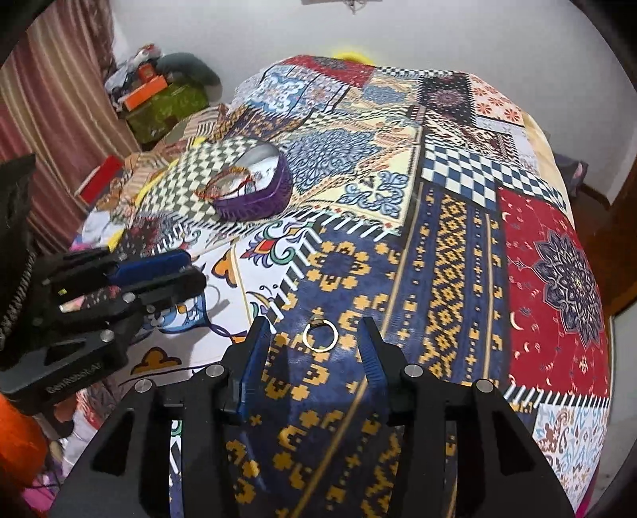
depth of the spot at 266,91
Around 45.8 cm.
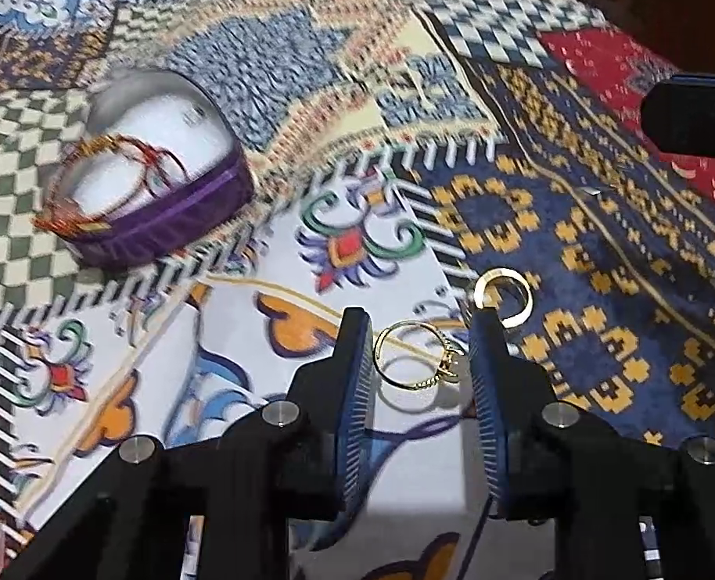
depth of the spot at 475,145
Around 20.4 cm.
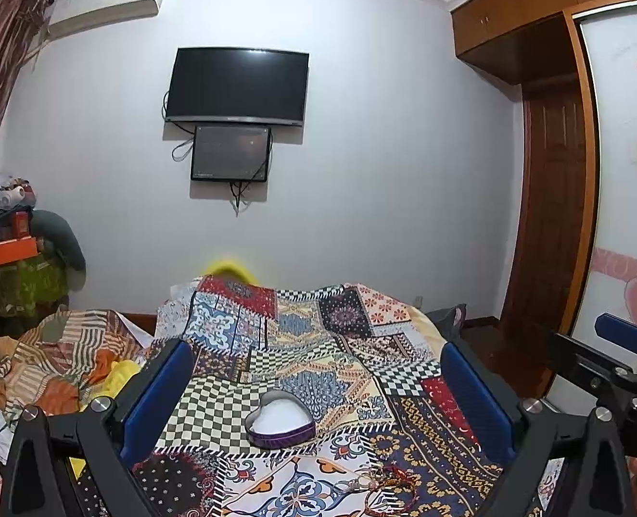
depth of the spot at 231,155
Around 138.5 cm.
